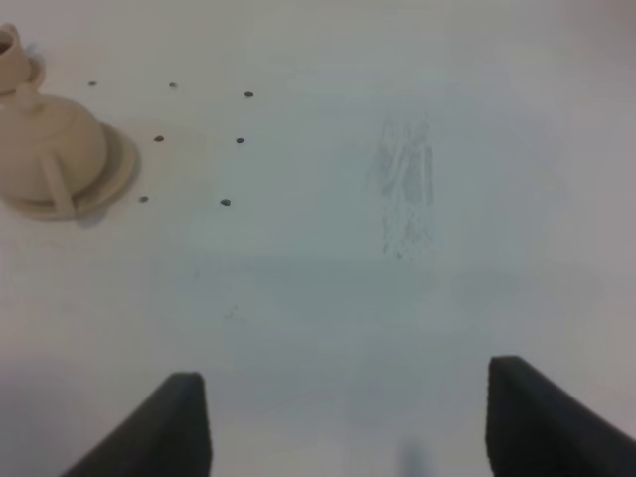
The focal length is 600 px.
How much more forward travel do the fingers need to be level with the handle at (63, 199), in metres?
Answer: 0.329 metres
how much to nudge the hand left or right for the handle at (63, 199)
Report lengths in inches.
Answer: left 7.5 inches
